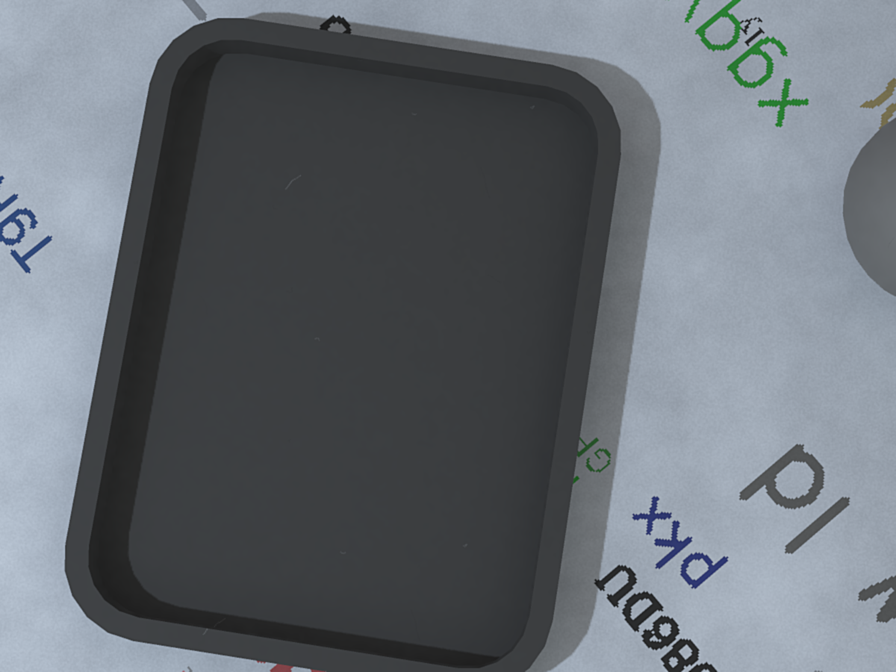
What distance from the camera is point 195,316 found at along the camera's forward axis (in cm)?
60.3

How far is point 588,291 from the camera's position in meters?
0.588

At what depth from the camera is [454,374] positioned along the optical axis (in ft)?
1.970

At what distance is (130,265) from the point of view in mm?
589

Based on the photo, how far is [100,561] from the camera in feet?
1.943

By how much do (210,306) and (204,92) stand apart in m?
0.074

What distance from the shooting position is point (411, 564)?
592 millimetres

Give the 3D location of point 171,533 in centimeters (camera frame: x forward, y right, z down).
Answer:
(59.3, -9.1, 6.5)

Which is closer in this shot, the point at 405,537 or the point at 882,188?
the point at 882,188

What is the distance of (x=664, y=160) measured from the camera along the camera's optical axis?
0.613 m

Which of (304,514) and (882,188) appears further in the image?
(304,514)

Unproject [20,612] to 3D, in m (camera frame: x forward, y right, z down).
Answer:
(0.593, -0.140, 0.091)

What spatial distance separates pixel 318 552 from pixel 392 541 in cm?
2.5

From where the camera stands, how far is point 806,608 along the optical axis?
593mm

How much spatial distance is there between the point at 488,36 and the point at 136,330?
15.6 cm

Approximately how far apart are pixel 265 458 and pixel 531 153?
136 mm

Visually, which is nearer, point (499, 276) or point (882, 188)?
point (882, 188)
